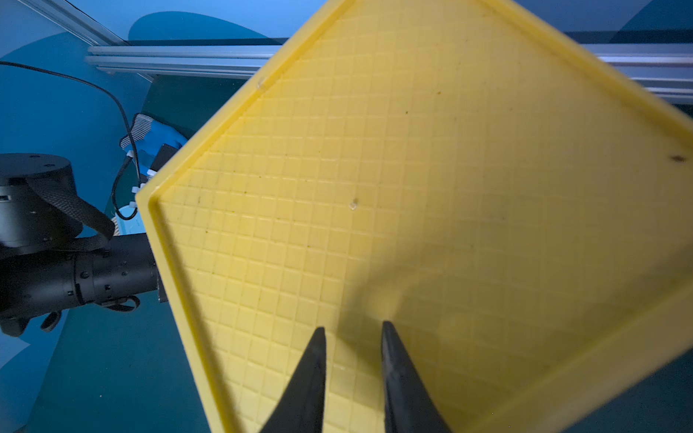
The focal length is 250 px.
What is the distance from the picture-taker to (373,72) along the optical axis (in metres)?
0.122

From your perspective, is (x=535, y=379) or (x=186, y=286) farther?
(x=186, y=286)

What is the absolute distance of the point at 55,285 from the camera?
0.204 metres

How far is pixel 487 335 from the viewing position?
0.093m

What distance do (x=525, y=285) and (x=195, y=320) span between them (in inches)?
5.81

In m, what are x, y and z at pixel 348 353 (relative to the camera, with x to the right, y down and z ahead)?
(0.001, 0.053, 0.105)

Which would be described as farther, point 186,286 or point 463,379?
point 186,286

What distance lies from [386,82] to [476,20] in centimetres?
4.6

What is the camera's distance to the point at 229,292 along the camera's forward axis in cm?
12.5

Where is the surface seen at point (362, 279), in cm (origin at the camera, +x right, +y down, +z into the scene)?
(0.7, 2.5, 10.9)

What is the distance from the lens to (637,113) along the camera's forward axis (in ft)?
0.288

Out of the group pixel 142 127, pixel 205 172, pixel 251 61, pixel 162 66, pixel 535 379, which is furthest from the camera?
pixel 142 127

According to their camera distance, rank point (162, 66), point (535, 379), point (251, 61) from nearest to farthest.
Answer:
point (535, 379) < point (251, 61) < point (162, 66)

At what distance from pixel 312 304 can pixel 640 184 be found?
129 mm

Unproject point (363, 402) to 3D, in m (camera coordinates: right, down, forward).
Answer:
(0.007, 0.068, 0.101)

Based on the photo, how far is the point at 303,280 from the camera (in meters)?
0.116

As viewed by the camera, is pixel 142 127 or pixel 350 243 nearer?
pixel 350 243

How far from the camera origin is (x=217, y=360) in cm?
12.1

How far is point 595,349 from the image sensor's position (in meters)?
0.082

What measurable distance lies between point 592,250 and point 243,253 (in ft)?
0.473

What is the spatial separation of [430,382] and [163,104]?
2.121 ft

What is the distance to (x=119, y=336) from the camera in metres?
0.445

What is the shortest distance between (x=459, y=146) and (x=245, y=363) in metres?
0.132
